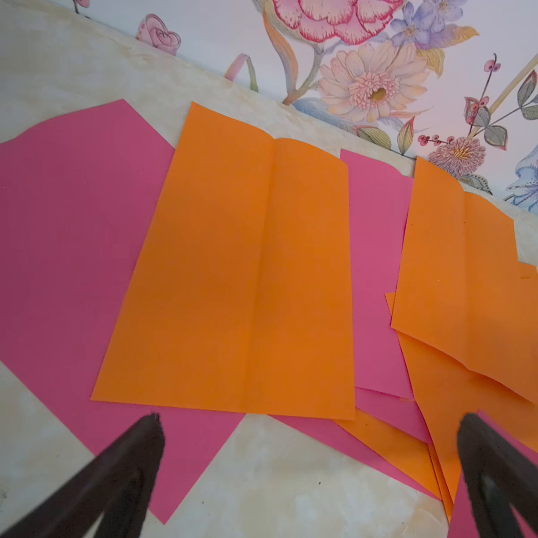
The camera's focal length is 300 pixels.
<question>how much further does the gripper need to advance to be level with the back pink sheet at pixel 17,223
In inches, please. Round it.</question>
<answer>6 inches</answer>
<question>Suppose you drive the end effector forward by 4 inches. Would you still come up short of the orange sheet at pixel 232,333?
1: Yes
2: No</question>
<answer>1</answer>
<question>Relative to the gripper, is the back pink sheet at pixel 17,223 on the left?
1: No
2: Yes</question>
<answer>2</answer>
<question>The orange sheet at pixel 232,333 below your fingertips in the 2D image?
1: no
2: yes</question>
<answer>1</answer>
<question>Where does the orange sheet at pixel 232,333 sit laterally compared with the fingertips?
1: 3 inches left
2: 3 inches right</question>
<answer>1</answer>
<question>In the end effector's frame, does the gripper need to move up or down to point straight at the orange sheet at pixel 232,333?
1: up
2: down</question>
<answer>2</answer>
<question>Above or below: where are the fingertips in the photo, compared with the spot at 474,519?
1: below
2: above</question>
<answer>2</answer>
